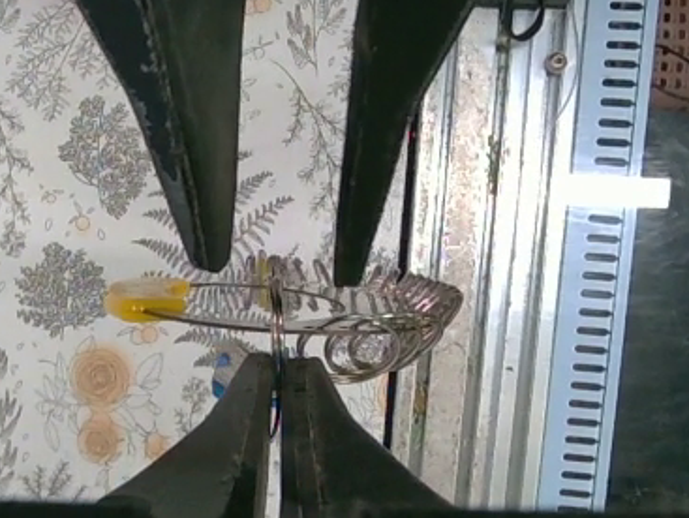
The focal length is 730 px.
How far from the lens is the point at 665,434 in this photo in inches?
17.47

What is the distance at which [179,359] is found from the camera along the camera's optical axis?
1.477 ft

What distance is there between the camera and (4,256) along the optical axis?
1.478ft

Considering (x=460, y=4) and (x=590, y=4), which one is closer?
(x=460, y=4)

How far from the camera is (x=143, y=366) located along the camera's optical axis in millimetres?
451

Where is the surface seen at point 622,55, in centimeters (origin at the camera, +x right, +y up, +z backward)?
(16.0, 11.8, -43.6)

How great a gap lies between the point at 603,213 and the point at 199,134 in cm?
37.2

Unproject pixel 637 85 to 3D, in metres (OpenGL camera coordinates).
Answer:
(0.169, 0.100, -0.436)

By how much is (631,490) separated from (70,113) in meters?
0.413

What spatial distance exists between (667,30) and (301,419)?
16.32 inches

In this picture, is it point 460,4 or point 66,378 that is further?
point 66,378

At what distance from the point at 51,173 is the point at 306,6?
0.188 m

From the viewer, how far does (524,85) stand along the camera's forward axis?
1.438 feet

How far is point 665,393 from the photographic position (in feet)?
1.452

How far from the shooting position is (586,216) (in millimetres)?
440

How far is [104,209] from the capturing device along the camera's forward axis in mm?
447

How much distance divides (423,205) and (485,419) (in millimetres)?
135

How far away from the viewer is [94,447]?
1.491 ft

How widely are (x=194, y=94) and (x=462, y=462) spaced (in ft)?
1.264

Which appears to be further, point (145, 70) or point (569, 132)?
point (569, 132)

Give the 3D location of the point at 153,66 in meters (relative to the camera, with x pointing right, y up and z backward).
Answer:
(-0.026, 0.026, -0.097)
